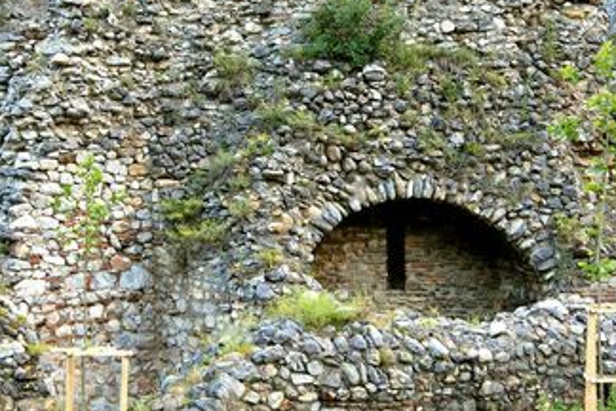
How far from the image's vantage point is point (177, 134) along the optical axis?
21.8 m

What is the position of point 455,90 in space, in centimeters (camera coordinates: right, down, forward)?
(233, -182, 2239)

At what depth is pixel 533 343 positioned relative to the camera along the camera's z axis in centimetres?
1653

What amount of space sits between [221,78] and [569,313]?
7312mm

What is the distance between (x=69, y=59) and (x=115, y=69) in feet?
2.58

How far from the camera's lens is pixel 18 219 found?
2046 centimetres

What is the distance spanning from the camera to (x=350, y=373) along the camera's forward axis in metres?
15.3

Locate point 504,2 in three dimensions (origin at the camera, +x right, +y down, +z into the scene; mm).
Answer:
(3279, -3374, 23540)

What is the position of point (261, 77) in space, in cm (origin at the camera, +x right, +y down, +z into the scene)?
(-72, -199, 2195)

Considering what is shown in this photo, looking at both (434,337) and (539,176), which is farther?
(539,176)

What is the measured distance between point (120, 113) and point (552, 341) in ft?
27.0

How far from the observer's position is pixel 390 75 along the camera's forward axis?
22.2 meters

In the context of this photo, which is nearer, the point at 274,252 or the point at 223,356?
the point at 223,356

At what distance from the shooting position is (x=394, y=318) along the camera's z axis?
16791mm

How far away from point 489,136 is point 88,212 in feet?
20.8

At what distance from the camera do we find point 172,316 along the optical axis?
20824mm

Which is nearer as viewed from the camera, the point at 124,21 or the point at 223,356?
the point at 223,356

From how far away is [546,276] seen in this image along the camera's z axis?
21626mm

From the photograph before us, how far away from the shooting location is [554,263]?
2162 centimetres

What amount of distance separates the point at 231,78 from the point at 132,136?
1.77m

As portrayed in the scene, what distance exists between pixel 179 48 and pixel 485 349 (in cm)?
847
